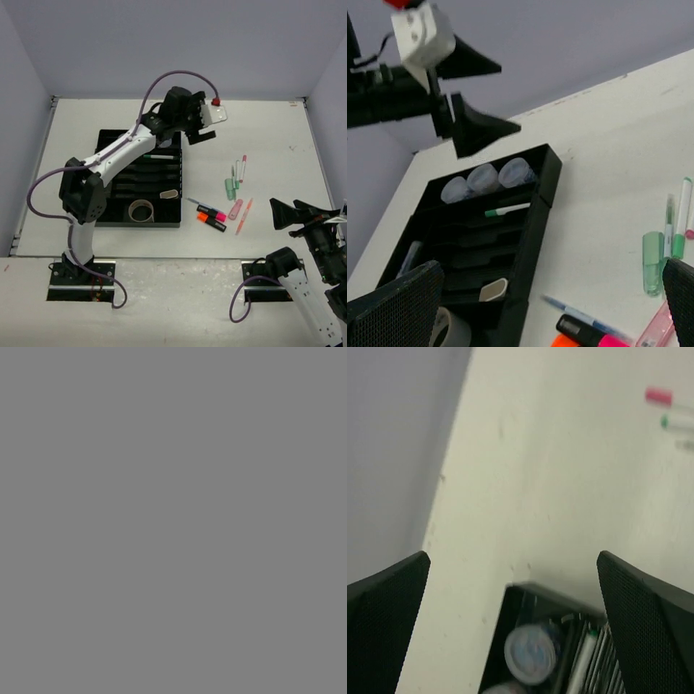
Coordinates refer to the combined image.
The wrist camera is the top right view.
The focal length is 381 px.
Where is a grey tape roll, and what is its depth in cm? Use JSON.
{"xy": [447, 334], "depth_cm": 52.7}
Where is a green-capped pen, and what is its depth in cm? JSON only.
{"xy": [510, 209], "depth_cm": 66.7}
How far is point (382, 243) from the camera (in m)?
0.891
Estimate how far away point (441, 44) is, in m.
0.336
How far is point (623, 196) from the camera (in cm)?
56.8
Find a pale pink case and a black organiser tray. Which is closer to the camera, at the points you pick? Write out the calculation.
Pale pink case: pixel (657, 331), depth ≈ 41.0 cm
Black organiser tray: pixel (534, 229), depth ≈ 58.3 cm
Depths: 41.0 < 58.3
Closer: pale pink case
